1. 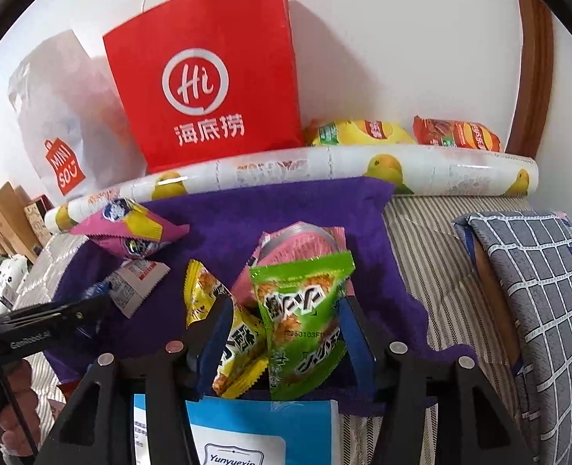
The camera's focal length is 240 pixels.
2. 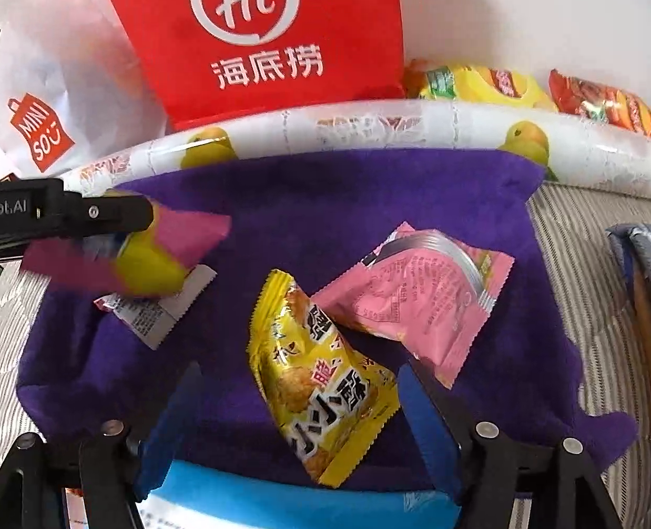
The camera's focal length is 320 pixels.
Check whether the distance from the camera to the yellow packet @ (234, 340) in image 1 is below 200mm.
yes

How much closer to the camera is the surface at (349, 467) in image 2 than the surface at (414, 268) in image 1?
94mm

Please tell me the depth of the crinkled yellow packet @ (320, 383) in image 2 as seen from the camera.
120mm

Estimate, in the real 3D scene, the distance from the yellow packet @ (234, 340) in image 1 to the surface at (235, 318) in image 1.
15mm

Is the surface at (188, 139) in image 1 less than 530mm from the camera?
yes

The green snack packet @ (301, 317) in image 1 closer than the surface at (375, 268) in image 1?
yes

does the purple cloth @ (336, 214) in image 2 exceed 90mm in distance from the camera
yes

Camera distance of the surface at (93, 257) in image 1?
217mm

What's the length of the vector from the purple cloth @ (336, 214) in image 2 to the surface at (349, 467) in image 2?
165mm

